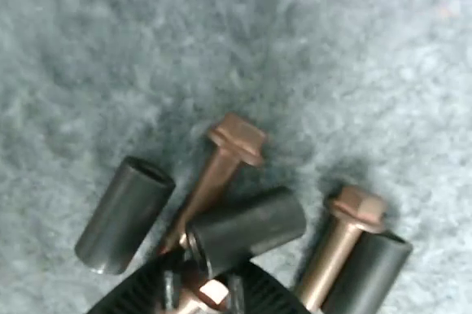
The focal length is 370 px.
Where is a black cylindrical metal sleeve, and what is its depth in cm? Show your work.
Location: (140, 189)
Endpoints: (95, 270), (153, 165)
Span in the image = √((153 - 95)² + (270 - 165)²) = 120 px
Actual span ≈ 4.0 cm
Depth = focal length · actual span / span in the image = 370 · 4.0 / 120 = 12.3 cm
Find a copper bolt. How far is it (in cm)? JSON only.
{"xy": [359, 210], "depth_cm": 12.4}
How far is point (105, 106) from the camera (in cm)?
12.4
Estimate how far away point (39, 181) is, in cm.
13.1
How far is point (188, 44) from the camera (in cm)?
11.8
